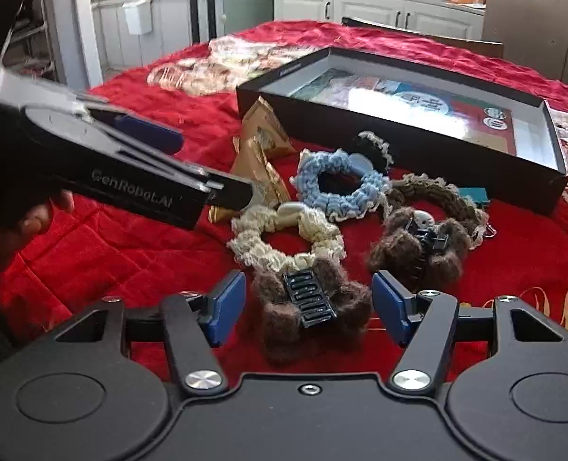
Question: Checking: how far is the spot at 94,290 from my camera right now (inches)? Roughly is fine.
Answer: 8

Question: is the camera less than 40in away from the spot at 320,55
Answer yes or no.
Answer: Yes

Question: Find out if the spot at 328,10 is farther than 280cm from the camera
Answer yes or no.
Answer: No

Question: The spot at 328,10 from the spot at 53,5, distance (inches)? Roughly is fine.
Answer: 61

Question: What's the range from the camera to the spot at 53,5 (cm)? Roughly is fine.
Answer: 102

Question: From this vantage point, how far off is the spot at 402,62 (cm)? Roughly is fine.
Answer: 43

